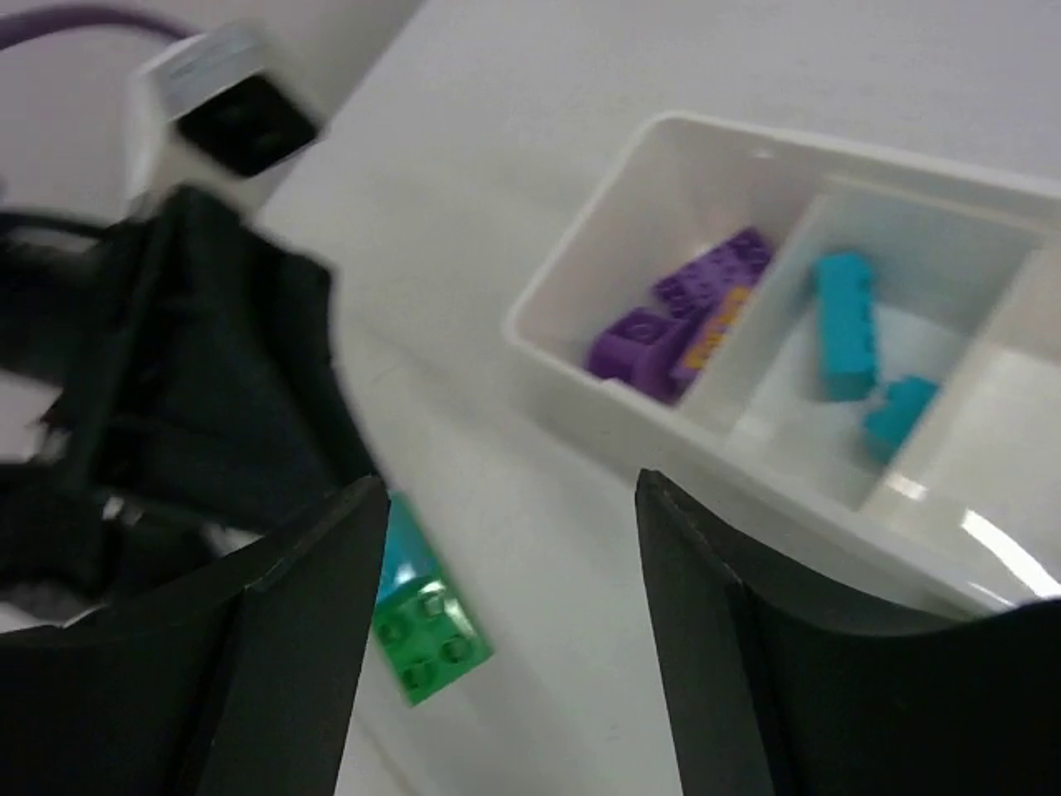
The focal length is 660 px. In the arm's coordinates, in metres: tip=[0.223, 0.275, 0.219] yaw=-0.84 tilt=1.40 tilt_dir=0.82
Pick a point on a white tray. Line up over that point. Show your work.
White tray: at (556, 322)
Going straight down, the gripper lands at: (713, 626)
Gap right in the picture ~ -0.043 m
Gap up in the picture ~ 0.139 m
Picture right, in the arm's axes = (cos(yaw), sin(yaw)) = (cos(-0.84), sin(-0.84)) = (0.667, -0.745)
Picture up, in the arm's axes = (-sin(yaw), cos(yaw)) = (0.745, 0.667)
Move = gap right * picture right + gap up * picture up = -0.043 * (0.667, -0.745) + 0.139 * (0.745, 0.667) = (0.075, 0.125) m
Goal = tip + move = (0.223, 0.275) + (0.075, 0.125) = (0.298, 0.400) m
Length of the move = sqrt(0.075**2 + 0.125**2) = 0.146 m
Lined up already (within 0.02 m)? 0.146 >= 0.02, so no
